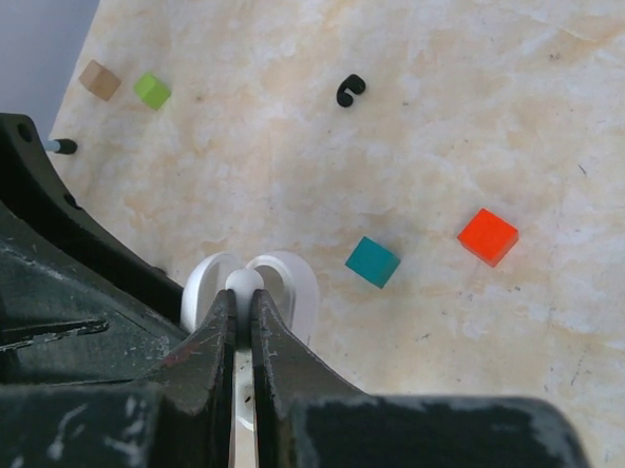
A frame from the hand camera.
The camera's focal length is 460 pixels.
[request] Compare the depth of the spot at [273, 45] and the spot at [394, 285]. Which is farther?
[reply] the spot at [273, 45]
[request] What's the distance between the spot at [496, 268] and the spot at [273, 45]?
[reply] 286 millimetres
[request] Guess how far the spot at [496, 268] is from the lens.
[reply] 311 millimetres
